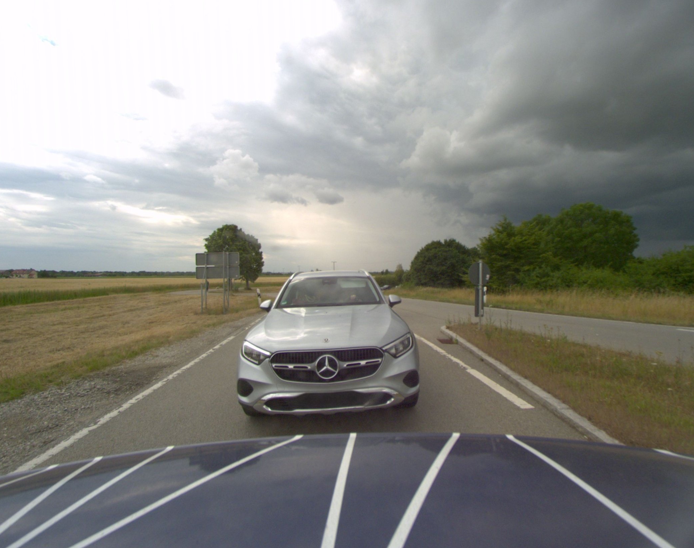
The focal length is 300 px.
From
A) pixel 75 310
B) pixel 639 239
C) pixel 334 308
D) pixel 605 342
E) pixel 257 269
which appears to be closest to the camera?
pixel 334 308

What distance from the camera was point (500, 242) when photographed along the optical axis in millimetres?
24136

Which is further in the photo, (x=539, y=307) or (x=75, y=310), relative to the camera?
(x=75, y=310)

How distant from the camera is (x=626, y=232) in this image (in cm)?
2349

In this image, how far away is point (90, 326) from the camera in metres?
12.0

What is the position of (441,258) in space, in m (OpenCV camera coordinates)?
(12.88, -2.02, 41.01)

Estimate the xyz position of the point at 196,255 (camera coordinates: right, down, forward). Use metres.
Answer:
(-7.14, -0.86, 14.70)

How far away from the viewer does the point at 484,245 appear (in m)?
25.1

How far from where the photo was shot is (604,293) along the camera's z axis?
18.4 meters

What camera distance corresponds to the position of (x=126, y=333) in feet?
34.1

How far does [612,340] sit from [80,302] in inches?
1159

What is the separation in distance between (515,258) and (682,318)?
14.2 meters

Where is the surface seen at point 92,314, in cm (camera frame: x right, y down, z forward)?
(-1222, 197, 1494)

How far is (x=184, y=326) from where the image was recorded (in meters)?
11.1

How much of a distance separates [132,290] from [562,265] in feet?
138

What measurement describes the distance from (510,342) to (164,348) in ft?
26.0

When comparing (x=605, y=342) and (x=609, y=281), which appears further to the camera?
(x=609, y=281)

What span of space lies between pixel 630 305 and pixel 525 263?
12.0 metres

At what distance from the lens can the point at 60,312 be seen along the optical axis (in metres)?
15.8

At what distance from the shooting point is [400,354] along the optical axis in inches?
116

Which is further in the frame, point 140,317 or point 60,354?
point 140,317

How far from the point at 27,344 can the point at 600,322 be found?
60.7ft

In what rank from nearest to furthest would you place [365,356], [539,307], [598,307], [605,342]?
[365,356] < [605,342] < [598,307] < [539,307]
